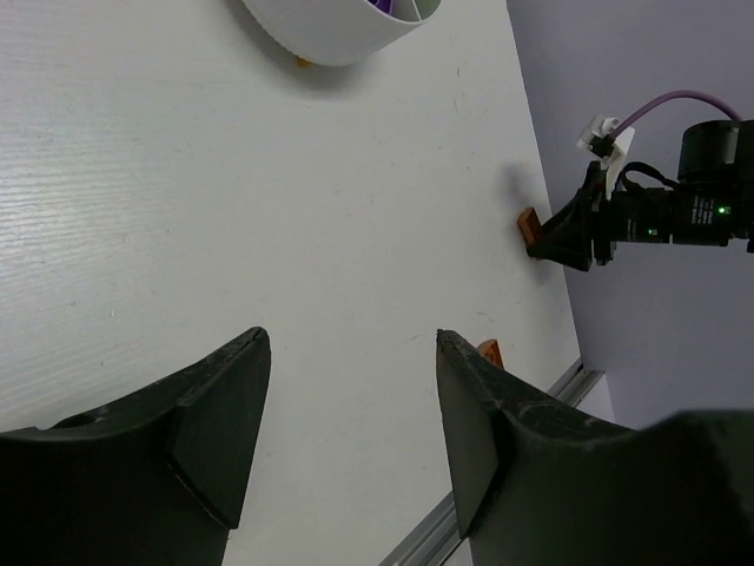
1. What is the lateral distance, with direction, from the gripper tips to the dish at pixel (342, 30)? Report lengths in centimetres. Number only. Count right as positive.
-1.3
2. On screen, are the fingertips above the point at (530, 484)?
yes
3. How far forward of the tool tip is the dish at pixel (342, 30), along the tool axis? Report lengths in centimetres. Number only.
23.6
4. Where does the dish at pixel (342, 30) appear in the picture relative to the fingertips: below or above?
above
